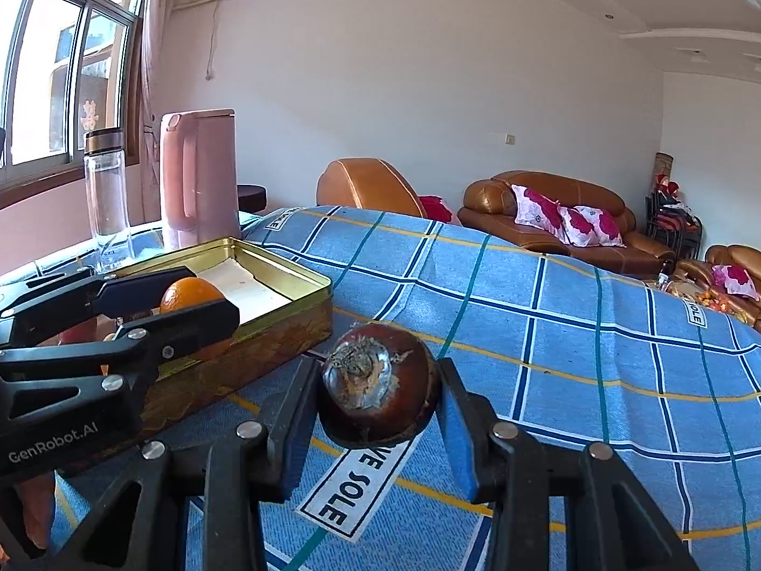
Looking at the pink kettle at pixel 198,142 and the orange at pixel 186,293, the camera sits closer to the orange.
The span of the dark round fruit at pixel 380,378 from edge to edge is 3.8 cm.
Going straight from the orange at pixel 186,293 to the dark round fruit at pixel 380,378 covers 9.9 cm.
